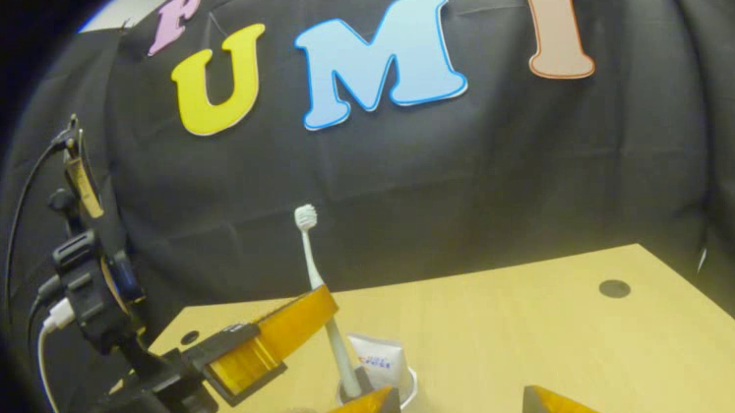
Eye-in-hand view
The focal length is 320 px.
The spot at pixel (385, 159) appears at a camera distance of 24.5 in.
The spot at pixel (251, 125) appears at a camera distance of 27.0 in.
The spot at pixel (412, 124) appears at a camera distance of 23.3 in.
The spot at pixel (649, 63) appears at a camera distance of 15.6 in.
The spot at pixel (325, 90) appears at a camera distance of 24.5 in.
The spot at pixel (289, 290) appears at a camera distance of 30.2 in.
